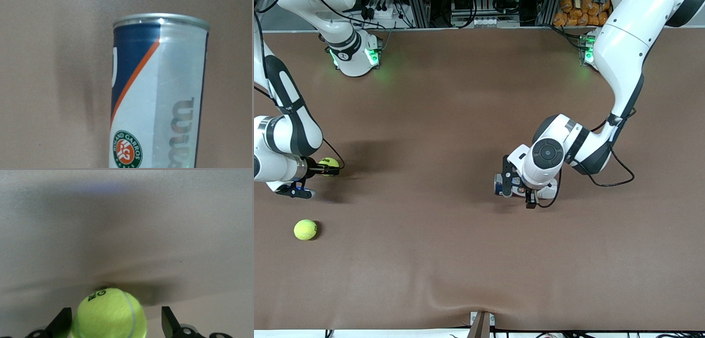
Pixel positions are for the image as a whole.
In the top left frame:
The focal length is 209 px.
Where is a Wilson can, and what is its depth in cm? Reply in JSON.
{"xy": [155, 125], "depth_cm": 13.9}
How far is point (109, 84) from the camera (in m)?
0.207
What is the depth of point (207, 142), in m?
0.221
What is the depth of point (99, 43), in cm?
20.1
